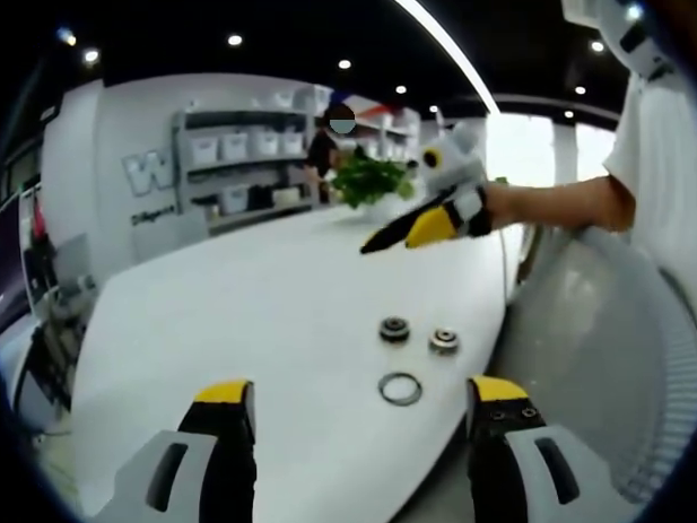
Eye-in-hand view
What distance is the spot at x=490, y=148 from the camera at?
3977 millimeters.
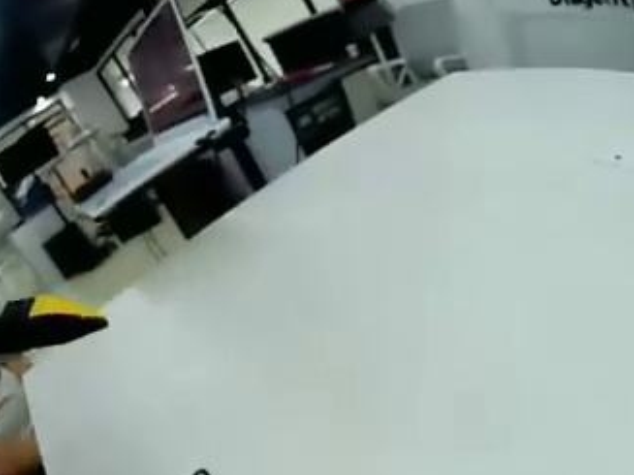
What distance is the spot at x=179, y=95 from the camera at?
670 millimeters.
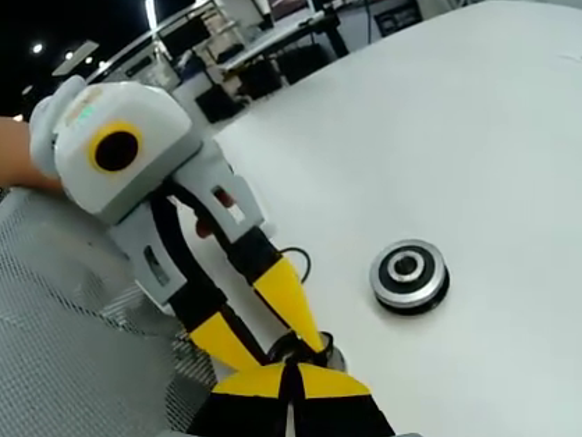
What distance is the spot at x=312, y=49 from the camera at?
2204 millimeters.
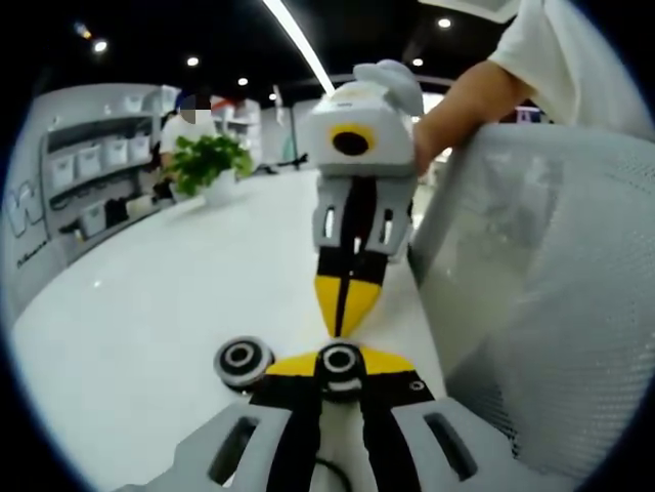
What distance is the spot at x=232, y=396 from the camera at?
111 millimeters.
